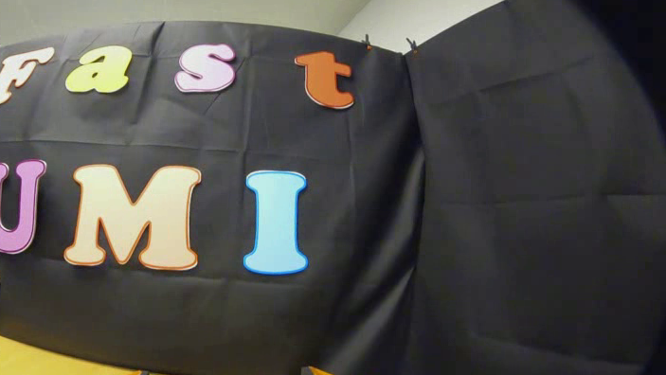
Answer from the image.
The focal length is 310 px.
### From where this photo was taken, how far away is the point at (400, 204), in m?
1.033m from the camera.

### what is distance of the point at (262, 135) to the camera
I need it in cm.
90.0cm, roughly.

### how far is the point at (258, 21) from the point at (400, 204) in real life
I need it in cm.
It comes to 239.0cm.

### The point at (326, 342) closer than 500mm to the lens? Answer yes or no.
No.

